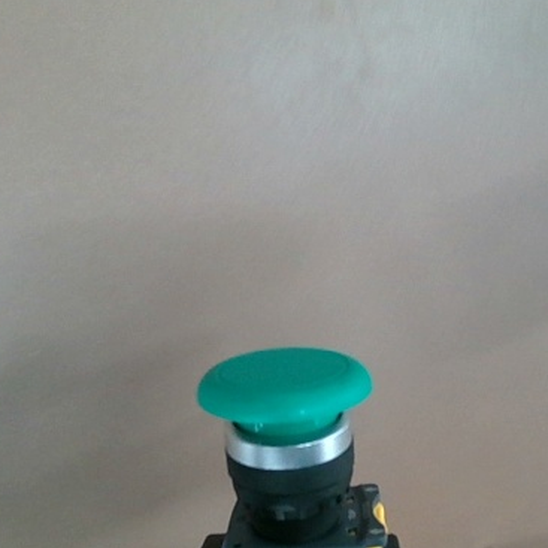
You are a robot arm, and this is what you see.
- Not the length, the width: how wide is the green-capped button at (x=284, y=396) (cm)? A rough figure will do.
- 4 centimeters.
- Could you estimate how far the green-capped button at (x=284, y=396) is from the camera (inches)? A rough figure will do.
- 5 inches.
